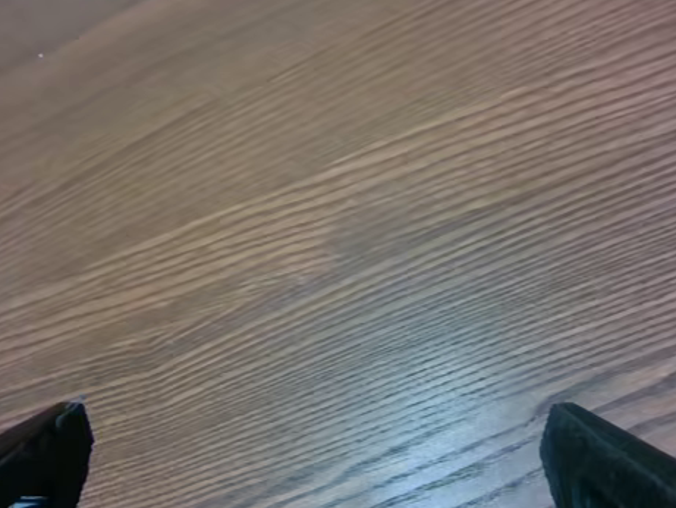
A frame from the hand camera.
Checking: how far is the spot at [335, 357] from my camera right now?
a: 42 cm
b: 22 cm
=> b: 22 cm
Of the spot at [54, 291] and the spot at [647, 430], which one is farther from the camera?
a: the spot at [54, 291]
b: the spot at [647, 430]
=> a: the spot at [54, 291]
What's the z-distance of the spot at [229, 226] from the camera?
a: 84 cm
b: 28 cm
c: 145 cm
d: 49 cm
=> b: 28 cm
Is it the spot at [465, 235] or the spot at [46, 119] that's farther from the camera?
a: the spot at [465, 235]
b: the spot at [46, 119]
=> b: the spot at [46, 119]
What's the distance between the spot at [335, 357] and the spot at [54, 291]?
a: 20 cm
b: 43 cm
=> a: 20 cm
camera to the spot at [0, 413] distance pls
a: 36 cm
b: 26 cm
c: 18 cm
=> b: 26 cm
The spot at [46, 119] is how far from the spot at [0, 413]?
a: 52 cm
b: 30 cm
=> b: 30 cm
